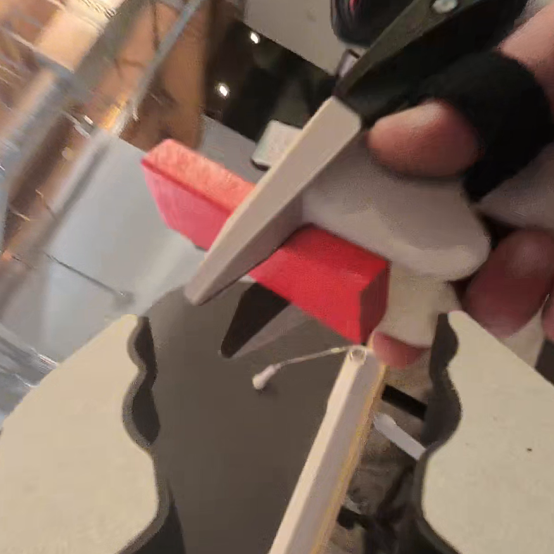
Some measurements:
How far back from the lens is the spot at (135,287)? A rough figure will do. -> About 186 inches.
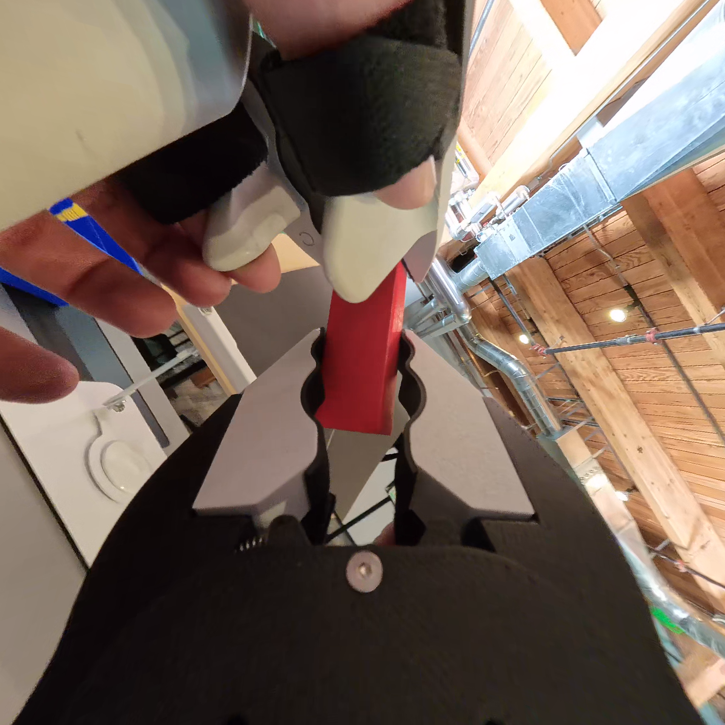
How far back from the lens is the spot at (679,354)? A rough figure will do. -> About 96 inches.
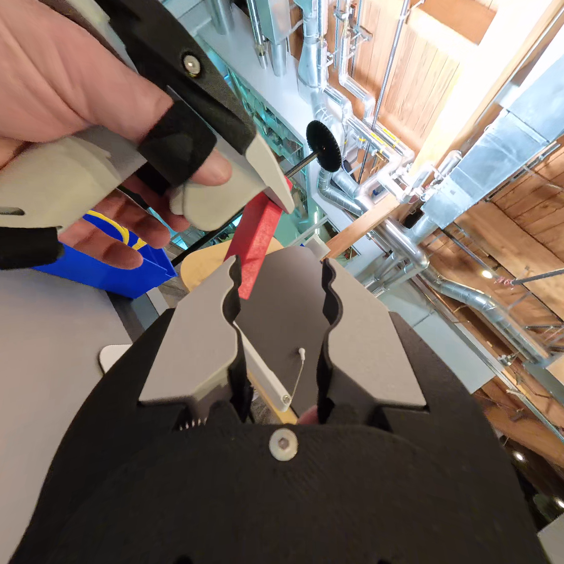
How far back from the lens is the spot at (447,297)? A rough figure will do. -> About 144 inches.
